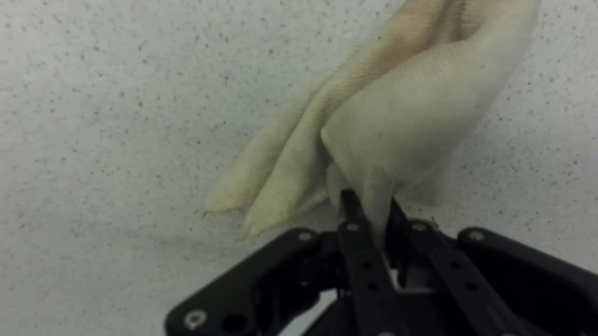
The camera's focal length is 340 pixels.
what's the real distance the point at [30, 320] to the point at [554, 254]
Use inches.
They're about 16.7 inches apart.
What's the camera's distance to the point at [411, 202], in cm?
Approximately 21.9 centimetres.
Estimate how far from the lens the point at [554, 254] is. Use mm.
It's roughly 268 millimetres from the lens.
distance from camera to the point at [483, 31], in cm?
Close to 13.5 centimetres.
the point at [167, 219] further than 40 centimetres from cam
No.
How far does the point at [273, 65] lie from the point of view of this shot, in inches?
6.8 inches from the camera.
